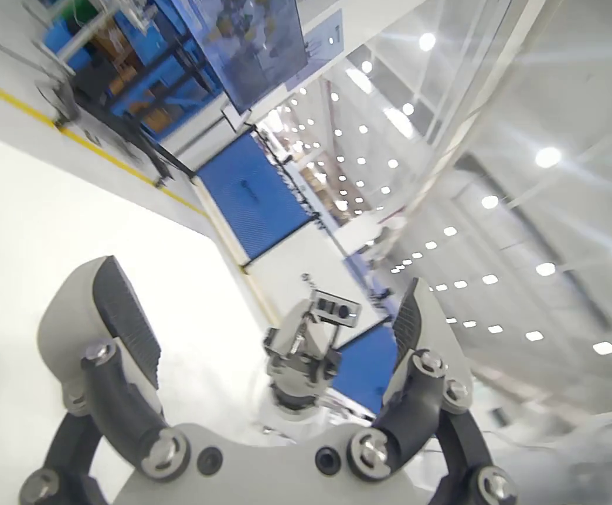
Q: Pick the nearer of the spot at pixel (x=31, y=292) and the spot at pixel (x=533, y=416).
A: the spot at pixel (x=31, y=292)
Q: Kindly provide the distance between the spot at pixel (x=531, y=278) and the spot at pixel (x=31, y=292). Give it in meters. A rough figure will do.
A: 8.9 m
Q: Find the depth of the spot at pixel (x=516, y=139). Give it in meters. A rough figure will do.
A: 6.6 m
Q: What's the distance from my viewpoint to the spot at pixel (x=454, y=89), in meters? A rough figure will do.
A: 6.5 m
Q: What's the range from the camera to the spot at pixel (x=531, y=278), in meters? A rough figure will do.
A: 7.0 m
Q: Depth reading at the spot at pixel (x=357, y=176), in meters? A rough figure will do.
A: 7.6 m
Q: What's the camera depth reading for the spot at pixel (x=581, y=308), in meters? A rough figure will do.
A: 6.0 m
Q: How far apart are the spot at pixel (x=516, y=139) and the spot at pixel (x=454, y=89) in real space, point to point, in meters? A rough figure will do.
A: 1.8 m
